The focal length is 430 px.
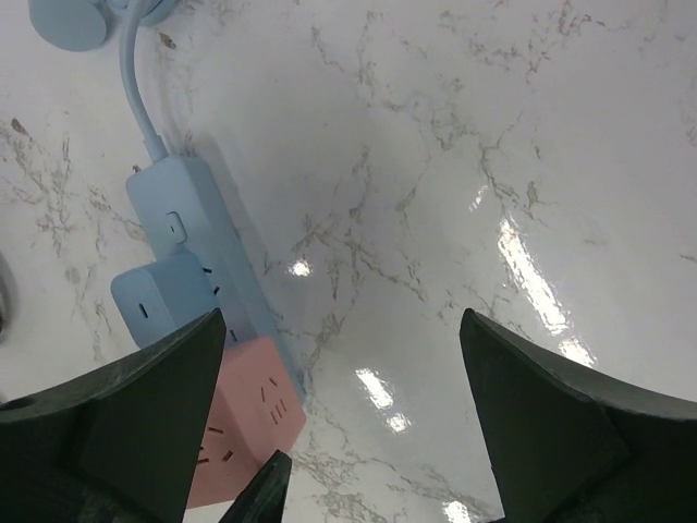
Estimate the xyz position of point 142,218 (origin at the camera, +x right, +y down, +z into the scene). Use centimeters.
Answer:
(-12.0, -2.6, 24.9)

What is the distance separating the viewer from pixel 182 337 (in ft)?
0.383

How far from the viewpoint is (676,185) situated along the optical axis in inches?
8.20

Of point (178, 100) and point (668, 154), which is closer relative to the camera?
point (668, 154)

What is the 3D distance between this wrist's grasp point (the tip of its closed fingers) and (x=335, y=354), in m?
0.126

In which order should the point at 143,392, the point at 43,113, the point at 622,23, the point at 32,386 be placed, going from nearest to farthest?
the point at 143,392 < the point at 622,23 < the point at 43,113 < the point at 32,386

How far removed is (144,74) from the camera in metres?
0.260

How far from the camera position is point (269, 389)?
0.735 feet

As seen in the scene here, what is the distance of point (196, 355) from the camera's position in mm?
123

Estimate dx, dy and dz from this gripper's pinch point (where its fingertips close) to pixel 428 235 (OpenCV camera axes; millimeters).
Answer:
(48, -36, 92)

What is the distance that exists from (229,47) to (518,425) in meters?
0.243

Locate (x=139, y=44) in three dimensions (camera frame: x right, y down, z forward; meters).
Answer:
(-0.126, -0.133, 0.256)

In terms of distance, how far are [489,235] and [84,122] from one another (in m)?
0.265

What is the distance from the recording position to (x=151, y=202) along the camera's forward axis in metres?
0.245

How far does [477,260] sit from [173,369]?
0.584ft

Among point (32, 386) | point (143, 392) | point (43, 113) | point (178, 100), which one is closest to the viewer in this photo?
point (143, 392)

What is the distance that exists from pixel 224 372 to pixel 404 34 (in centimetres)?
19.3

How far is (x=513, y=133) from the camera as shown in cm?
22.0

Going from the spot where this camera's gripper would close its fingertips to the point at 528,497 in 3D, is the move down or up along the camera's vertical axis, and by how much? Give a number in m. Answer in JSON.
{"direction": "down", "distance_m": 0.032}

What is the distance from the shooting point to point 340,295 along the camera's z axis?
0.260 m

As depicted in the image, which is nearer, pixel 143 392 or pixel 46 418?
pixel 46 418

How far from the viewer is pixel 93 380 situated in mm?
89

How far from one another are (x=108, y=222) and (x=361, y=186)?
0.176 m

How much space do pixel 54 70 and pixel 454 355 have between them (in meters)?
0.311

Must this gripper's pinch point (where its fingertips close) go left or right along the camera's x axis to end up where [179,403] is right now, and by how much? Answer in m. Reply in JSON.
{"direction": "left", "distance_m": 0.041}

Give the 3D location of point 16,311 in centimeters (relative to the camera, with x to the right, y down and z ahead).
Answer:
(-25.2, 3.7, 32.2)

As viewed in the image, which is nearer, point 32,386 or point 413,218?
point 413,218
